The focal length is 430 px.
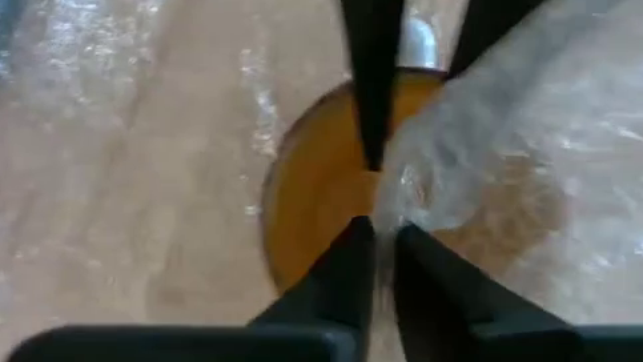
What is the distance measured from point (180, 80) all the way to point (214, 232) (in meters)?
0.067

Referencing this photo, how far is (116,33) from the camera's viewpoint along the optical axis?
18.8 cm

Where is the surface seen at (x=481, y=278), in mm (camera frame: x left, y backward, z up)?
(-27, -71, -16)

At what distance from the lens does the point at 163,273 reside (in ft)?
0.616

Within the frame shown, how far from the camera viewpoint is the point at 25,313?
0.182 m

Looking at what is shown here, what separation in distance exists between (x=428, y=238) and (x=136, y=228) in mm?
140

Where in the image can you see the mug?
(326,196)

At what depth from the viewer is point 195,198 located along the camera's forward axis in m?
0.189

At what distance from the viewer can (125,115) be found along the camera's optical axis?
18.8 cm

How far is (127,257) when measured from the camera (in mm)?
187

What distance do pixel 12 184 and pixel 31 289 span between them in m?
0.043

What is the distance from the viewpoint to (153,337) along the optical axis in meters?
0.036

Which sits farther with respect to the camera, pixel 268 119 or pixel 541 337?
pixel 268 119

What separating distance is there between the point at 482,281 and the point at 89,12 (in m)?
0.194

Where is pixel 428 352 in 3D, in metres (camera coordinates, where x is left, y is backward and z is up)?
(-0.018, -0.072, -0.029)

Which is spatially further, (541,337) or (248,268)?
(248,268)

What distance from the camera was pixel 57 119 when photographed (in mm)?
185
